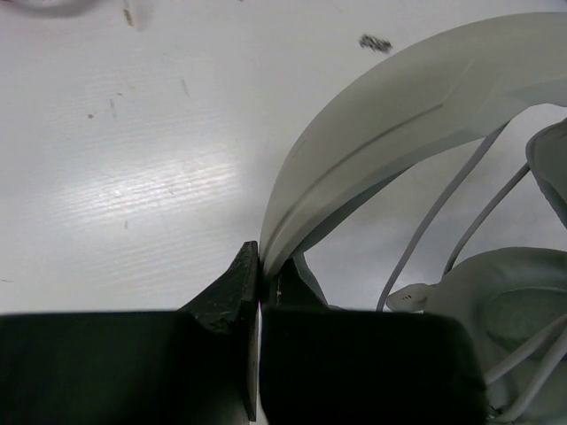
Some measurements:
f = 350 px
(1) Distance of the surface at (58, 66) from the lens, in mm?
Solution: Roughly 290 millimetres from the viewpoint.
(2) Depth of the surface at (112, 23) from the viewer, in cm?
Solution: It's 29.0 centimetres away.
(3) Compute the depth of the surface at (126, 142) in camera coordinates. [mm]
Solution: That's 302 millimetres.
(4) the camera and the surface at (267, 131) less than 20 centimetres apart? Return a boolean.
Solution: False
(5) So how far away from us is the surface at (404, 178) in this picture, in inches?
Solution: The depth is 12.9 inches.
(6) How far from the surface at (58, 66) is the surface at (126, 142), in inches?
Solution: The distance is about 3.2 inches.
